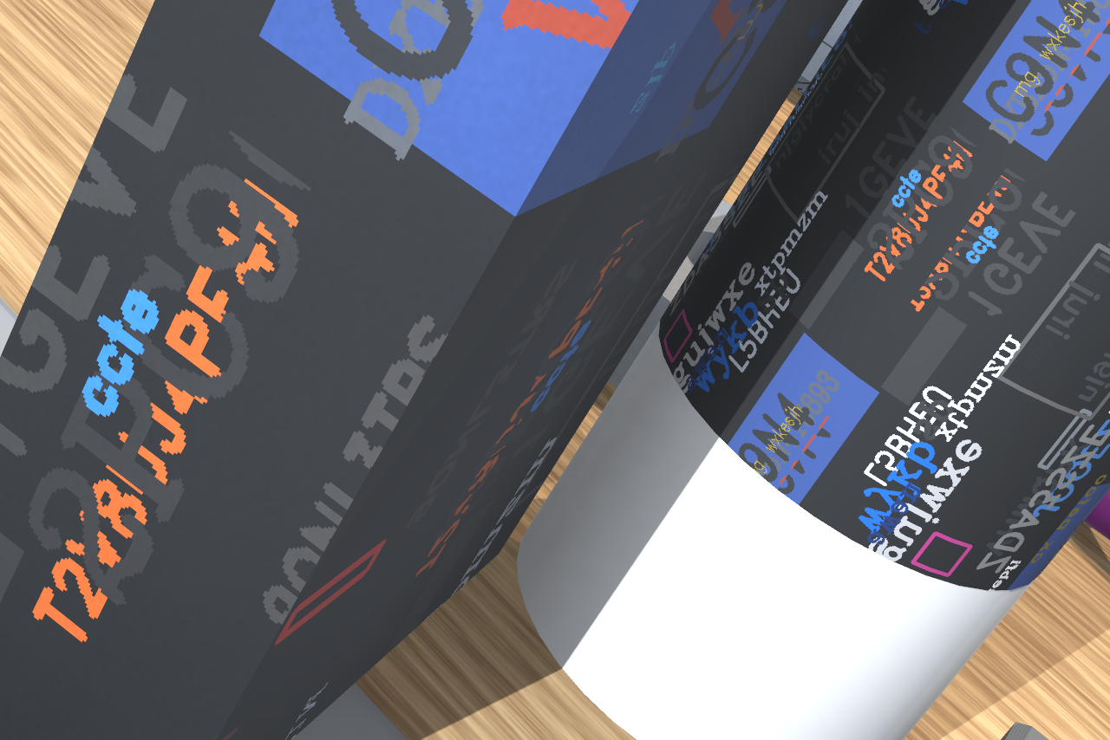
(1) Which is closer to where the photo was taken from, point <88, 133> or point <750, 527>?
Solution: point <750, 527>
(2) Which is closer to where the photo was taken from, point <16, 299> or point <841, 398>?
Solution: point <841, 398>
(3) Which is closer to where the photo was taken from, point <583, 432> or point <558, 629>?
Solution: point <558, 629>
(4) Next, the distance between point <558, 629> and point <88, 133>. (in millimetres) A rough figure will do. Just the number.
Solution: 120
